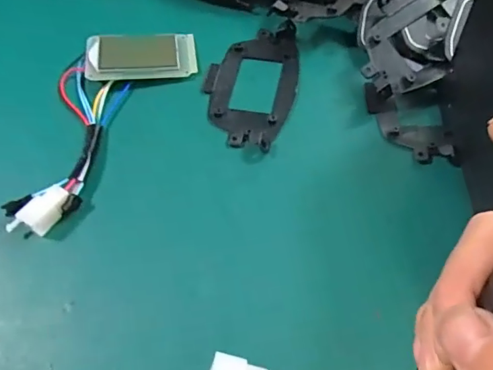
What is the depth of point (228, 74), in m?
0.368
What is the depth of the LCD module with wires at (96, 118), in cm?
34.5
